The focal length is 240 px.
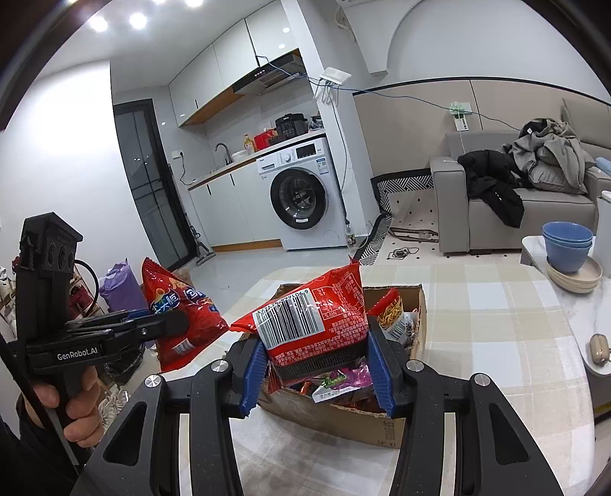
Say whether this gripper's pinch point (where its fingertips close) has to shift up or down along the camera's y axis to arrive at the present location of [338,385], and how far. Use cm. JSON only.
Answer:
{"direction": "down", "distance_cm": 6.9}

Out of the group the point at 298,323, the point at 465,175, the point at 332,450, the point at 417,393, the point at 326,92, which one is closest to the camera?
the point at 417,393

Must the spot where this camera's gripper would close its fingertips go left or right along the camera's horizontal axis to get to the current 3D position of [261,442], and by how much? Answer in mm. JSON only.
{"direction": "left", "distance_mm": 72}

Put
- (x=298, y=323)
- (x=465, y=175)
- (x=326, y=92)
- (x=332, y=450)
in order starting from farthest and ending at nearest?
(x=326, y=92)
(x=465, y=175)
(x=332, y=450)
(x=298, y=323)

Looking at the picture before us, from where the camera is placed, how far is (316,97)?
4.942 feet

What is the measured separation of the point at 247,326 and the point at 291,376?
0.109 ft

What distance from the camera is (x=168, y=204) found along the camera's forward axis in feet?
7.833

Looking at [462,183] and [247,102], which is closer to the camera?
[462,183]

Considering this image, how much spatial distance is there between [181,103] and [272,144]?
5.027 feet

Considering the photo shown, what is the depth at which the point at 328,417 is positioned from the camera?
0.190 meters

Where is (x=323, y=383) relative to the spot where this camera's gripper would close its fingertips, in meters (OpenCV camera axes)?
(0.006, 0.069, 0.060)

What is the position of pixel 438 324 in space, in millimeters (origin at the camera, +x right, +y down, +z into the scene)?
(200, 98, 336)

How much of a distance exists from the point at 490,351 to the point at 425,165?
196.9 cm

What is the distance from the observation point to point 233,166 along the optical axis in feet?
6.880

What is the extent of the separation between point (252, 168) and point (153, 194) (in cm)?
134.6

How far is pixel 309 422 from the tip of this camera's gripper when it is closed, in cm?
17.9

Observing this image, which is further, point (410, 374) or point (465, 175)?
point (465, 175)

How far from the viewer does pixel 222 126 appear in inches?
93.08

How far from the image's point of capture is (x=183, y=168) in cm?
241.4

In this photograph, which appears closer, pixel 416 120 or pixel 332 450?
pixel 332 450

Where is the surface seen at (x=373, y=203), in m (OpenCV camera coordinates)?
(0.526, -0.556, 2.058)

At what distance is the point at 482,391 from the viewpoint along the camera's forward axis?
57mm

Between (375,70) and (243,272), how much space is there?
226.1 cm

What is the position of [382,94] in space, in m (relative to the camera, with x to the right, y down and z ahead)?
(0.583, -1.498, 1.607)

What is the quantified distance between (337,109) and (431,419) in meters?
1.929

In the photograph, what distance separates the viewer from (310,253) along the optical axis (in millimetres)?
2186

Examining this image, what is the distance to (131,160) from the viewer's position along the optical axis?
1.887 m
